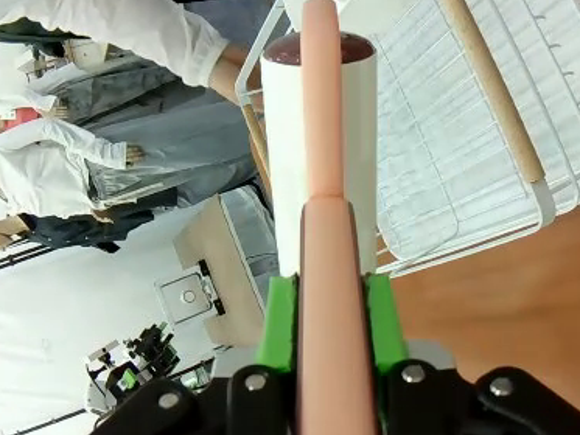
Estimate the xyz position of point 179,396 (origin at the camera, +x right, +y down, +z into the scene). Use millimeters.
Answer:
(-23, 37, 111)

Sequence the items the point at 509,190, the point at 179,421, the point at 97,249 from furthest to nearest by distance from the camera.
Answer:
the point at 97,249, the point at 509,190, the point at 179,421

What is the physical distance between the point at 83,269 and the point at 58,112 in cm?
92.9

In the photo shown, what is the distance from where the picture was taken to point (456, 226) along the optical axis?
634mm

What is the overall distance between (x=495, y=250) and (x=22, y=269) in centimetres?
305.8

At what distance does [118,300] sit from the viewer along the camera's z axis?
3197mm

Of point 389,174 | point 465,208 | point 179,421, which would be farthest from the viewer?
point 389,174

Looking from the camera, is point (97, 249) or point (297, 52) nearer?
point (297, 52)

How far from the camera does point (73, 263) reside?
3152mm

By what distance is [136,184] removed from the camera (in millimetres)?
2086

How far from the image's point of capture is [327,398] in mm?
113

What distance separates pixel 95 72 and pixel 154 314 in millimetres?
1566

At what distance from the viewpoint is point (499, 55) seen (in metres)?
0.498

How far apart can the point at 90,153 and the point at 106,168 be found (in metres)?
0.100

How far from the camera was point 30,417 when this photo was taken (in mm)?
2961

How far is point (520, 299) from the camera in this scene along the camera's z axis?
58.2 cm

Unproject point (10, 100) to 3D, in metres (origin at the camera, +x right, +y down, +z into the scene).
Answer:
(-1.755, -0.694, 3.174)

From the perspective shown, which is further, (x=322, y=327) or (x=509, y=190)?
(x=509, y=190)

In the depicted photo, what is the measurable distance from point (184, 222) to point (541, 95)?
3.024 m

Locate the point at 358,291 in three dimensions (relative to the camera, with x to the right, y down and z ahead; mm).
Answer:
(17, 19, 140)

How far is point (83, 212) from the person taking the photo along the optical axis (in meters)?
2.086

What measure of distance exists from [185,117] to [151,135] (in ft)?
0.530

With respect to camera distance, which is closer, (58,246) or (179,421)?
(179,421)
